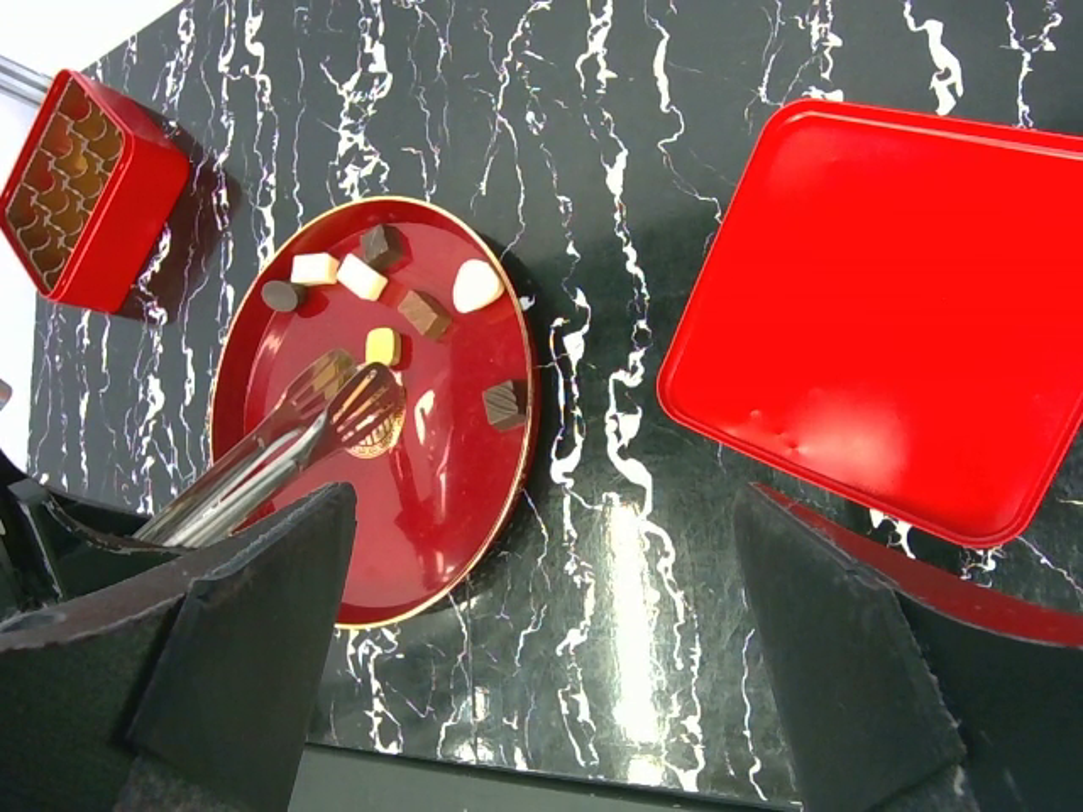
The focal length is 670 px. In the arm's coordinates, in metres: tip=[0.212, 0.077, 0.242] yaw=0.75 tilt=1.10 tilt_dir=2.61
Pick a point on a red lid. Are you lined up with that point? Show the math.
Red lid: at (877, 342)
Going straight down, the gripper lands at: (760, 509)
Offset right in the image: about 0.062 m
Offset up in the image: about 0.081 m
Image right, in the arm's axes = (cos(yaw), sin(yaw)) = (cos(0.75), sin(0.75)) = (0.732, 0.682)
Image up, in the arm's axes = (-sin(yaw), cos(yaw)) = (-0.682, 0.732)
Move = offset right * image right + offset up * image up = 0.062 * (0.732, 0.682) + 0.081 * (-0.682, 0.732) = (-0.010, 0.102) m
Goal = tip + move = (0.212, 0.077) + (-0.010, 0.102) = (0.202, 0.179) m
Length of the move = sqrt((-0.010)^2 + 0.102^2) = 0.102 m
Lined up (within 0.02 m)? 0.102 >= 0.02, so no
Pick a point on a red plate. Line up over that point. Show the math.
Red plate: at (434, 498)
Going straight down, the gripper lands at: (760, 509)
Offset right in the image: about -0.213 m
Offset up in the image: about 0.011 m
Image right, in the arm's axes = (cos(yaw), sin(yaw)) = (cos(0.75), sin(0.75)) = (0.732, 0.682)
Image up, in the arm's axes = (-sin(yaw), cos(yaw)) = (-0.682, 0.732)
Move = offset right * image right + offset up * image up = -0.213 * (0.732, 0.682) + 0.011 * (-0.682, 0.732) = (-0.163, -0.137) m
Goal = tip + move = (0.212, 0.077) + (-0.163, -0.137) = (0.049, -0.060) m
Length of the move = sqrt((-0.163)^2 + (-0.137)^2) = 0.213 m
Lined up to begin with (within 0.02 m)? 0.213 >= 0.02, so no
